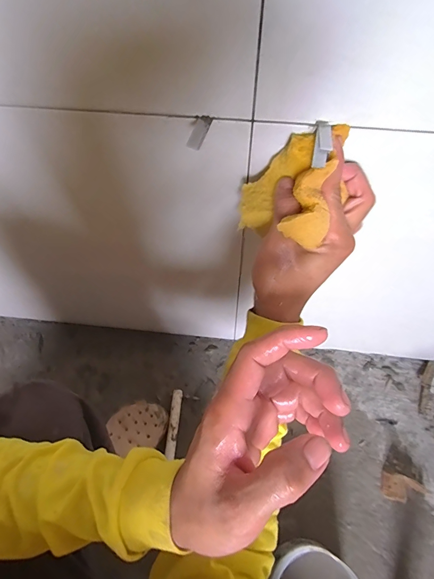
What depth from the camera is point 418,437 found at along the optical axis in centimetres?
73.9

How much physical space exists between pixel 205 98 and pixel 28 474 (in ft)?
1.01

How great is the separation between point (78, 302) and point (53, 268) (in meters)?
0.13

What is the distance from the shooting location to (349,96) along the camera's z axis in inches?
10.01

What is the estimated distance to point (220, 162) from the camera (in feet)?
1.06

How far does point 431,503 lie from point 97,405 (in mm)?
709

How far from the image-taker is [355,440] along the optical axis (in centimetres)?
72.9

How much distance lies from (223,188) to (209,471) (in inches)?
10.06

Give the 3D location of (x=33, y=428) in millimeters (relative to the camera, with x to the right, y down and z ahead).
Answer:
(-175, 132, 337)

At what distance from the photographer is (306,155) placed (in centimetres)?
27.4

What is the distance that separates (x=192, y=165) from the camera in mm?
326

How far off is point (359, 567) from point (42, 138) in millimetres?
825

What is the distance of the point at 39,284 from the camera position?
2.455 feet

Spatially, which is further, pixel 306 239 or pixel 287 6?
pixel 306 239

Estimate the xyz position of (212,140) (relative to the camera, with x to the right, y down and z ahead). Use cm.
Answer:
(-0.4, -12.6, 30.0)

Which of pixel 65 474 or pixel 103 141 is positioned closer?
pixel 65 474

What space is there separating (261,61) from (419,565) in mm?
843

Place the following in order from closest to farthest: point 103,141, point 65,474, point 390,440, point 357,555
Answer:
point 65,474
point 103,141
point 357,555
point 390,440

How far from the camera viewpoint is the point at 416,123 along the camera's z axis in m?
0.27

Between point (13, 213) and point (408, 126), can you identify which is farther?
point (13, 213)

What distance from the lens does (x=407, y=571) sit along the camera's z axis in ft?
2.10

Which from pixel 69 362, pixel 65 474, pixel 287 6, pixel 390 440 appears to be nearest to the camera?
pixel 287 6

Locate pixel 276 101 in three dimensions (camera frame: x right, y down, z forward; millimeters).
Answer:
(45, -140, 264)
